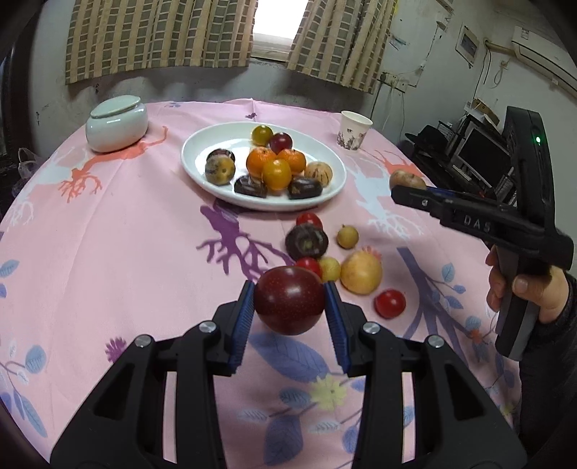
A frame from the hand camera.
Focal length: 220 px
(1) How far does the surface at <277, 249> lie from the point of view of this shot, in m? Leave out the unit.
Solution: 0.236
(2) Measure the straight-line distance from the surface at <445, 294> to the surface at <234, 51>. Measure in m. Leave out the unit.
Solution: 1.020
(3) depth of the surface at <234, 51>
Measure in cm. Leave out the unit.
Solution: 67.1
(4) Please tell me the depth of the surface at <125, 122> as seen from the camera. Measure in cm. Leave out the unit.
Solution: 27.7
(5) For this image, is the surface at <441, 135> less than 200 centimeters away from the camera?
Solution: Yes.
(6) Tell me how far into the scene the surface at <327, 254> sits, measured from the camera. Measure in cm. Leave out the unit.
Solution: 24.8
